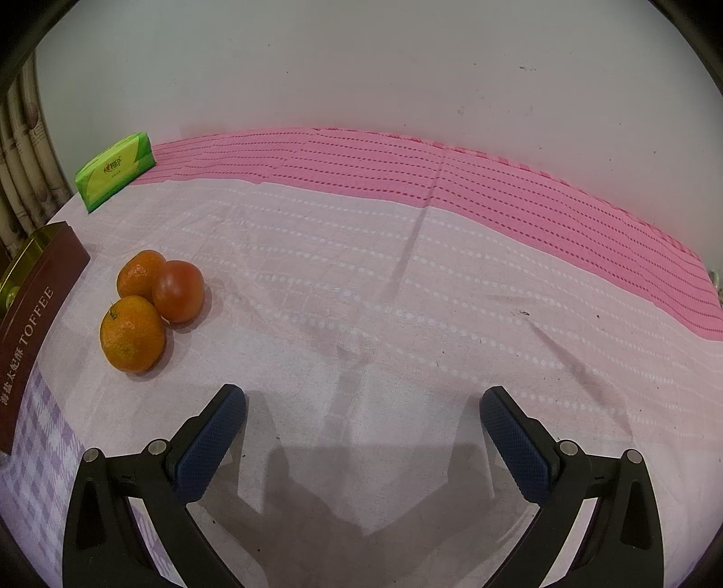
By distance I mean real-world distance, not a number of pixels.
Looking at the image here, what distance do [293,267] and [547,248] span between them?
183 mm

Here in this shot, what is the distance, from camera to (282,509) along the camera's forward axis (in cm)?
8.4

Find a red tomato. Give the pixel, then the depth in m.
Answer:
[179,291], 0.120 m

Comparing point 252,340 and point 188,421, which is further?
point 252,340

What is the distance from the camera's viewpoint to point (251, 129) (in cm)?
32.5

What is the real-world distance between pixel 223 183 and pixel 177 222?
2.45 inches

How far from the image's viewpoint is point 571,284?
0.16 metres

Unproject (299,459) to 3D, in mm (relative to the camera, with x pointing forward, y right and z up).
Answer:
(97, -25, -60)

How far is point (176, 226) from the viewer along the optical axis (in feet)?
0.62

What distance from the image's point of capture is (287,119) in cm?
30.4

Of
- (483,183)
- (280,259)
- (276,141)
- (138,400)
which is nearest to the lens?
(138,400)

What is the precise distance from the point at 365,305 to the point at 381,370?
36 mm

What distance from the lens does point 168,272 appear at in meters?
0.12

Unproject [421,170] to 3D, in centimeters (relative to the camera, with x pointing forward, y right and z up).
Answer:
(23.2, 5.4, 12.6)

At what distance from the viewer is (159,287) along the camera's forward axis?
11.7 centimetres

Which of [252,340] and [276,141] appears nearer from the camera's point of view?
[252,340]

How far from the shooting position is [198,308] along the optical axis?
0.433 feet
